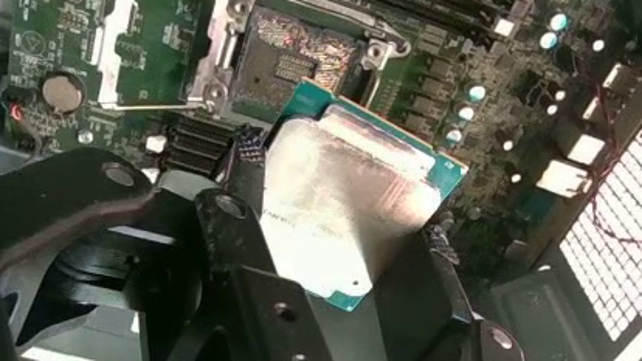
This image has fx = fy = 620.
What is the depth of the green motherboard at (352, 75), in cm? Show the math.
Actual size ≈ 30.5 cm
Edge pixels: (10, 75), (602, 75)
Size in the image = 602 − 10 = 592 px
Distance = focal length × actual size ÷ size in the image = 620 × 30.5 ÷ 592 = 31.9 cm
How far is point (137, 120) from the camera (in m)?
0.336
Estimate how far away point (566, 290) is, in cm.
31.5
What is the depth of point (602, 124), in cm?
31.2
